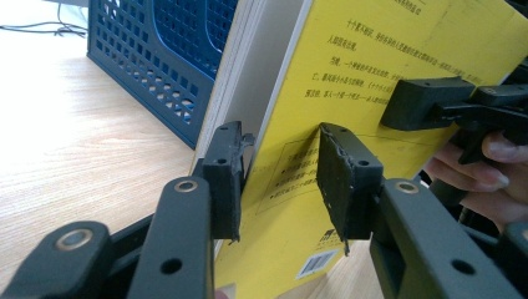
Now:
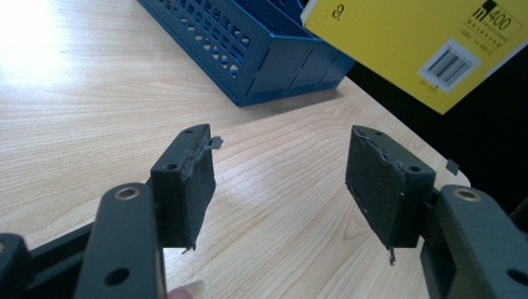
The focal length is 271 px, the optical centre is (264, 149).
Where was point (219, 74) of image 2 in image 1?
[174, 121]
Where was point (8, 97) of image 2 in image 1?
out of view
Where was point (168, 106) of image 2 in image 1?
[123, 161]
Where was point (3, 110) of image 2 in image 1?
out of view
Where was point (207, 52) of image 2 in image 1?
[161, 102]
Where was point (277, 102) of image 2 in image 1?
hidden
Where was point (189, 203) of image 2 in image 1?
on the gripper
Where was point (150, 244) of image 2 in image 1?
on the gripper
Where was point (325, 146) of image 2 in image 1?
hidden
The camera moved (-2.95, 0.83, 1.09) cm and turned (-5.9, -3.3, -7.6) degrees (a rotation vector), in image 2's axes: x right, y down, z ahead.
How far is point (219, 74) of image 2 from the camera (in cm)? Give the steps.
In image 1: (174, 121)
Lens distortion: small
Corrected for the turn = (174, 121) rotated by (5.9, 3.3, 7.6) degrees = (196, 82)
Disparity in x = 196 − 219 = -23 px
Pixels from centre = 196 − 264 = -68 px
Depth = (focal length × move right − pixels from centre × move ahead) / disparity = (271 × (-2.95) − (-68) × 1.09) / (-23) = (-799.45 − (-74.12)) / (-23) = -725.33 / (-23) = 31.5 cm
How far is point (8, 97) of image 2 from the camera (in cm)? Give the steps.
In image 1: out of view, so can't triangulate
Depth by eye ≈ 19.3 cm
